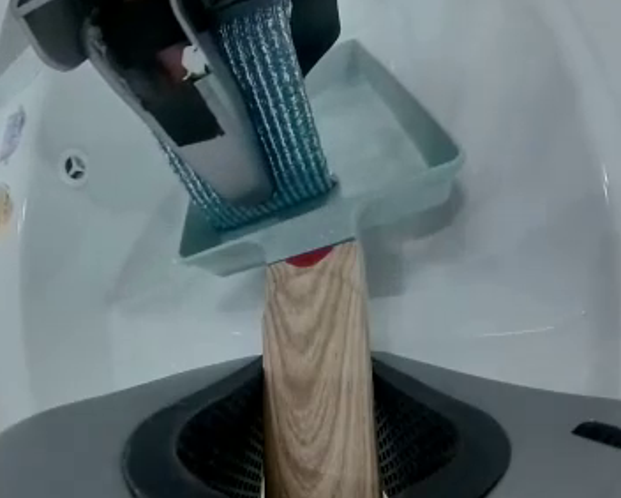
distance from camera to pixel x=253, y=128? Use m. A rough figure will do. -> I'd say 0.09 meters.
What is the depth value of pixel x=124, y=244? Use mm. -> The camera is 188 millimeters from pixel x=124, y=244.
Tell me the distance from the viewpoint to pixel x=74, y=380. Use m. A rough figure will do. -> 0.14 meters or so.
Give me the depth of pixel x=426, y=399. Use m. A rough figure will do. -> 0.07 meters, roughly.
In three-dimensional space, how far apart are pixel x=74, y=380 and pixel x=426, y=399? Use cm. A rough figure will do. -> Straight line: 21 centimeters.
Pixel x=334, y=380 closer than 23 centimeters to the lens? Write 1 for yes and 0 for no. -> 1
